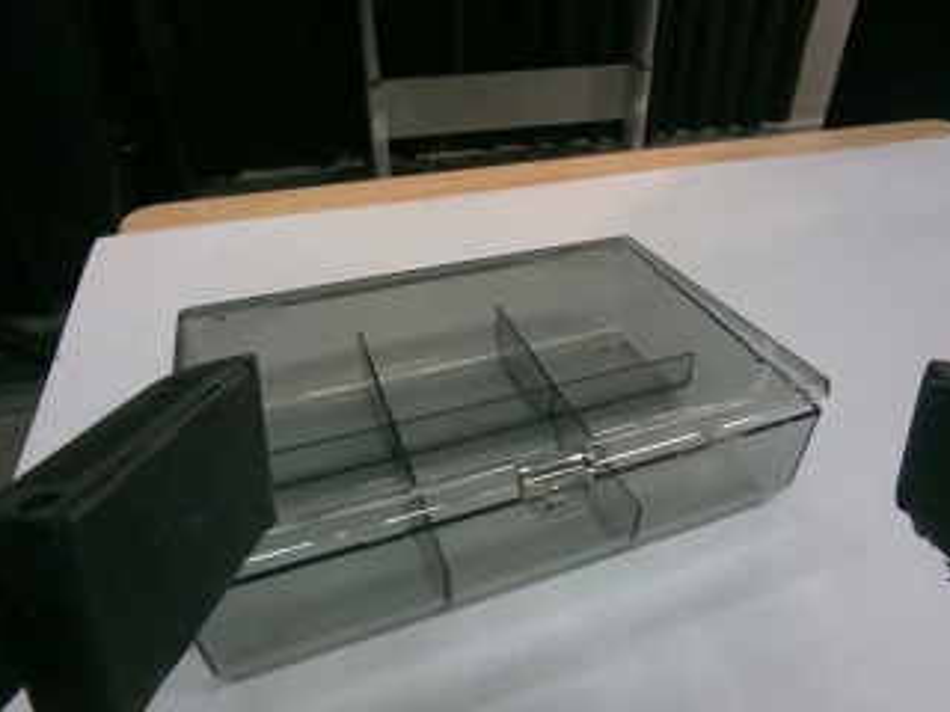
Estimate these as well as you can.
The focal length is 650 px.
width of the small metal latch less than 2.6 centimeters?
Answer: yes
From the box near (532, 407) to the small metal latch near (559, 470): what is the 3D move in camera-relative left/right, up/down and forward/back? I need it in cm.
Answer: 0.6 centimeters right, 1.1 centimeters down and 7.0 centimeters back
